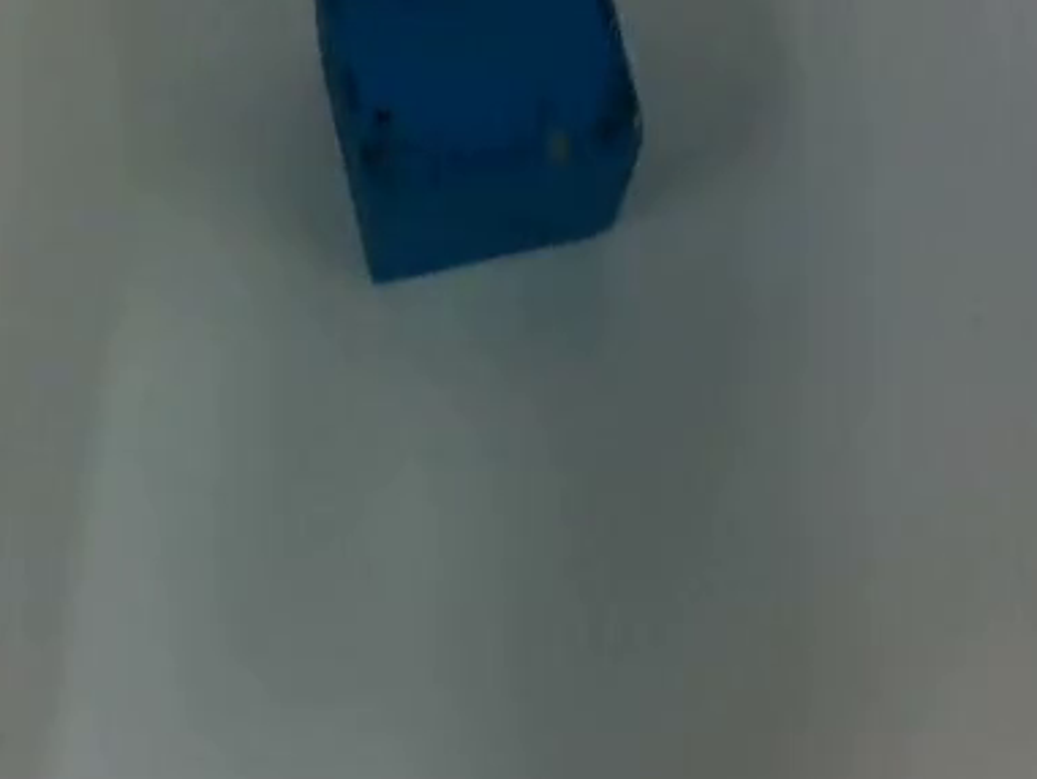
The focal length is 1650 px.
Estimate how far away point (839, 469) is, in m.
0.32
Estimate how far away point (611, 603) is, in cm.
31.4
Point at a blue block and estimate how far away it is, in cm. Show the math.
Position in the image: (485, 104)
Edges: (332, 110), (621, 45)
Size in the image = √((621 - 332)² + (110 - 45)²) = 296 px
Actual size ≈ 5.0 cm
Depth = focal length × actual size / size in the image = 1650 × 5.0 / 296 = 27.9 cm
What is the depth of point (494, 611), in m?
0.31
